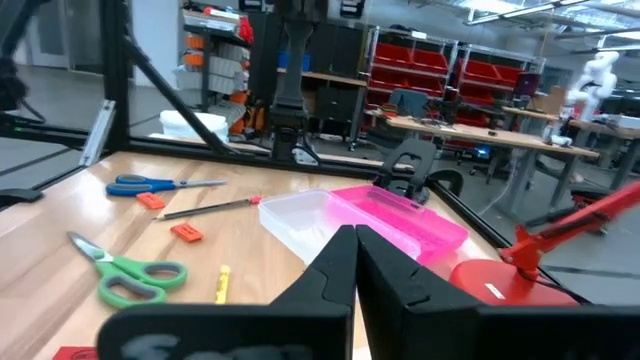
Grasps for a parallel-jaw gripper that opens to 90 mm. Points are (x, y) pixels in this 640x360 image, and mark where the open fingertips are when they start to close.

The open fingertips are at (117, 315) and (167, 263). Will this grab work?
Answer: Yes

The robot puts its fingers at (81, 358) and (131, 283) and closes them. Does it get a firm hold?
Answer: No

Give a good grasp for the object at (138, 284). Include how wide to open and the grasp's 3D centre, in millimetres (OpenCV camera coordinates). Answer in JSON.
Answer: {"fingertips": [[138, 315], [182, 260]], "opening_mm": 89, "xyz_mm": [-163, 106, 331]}

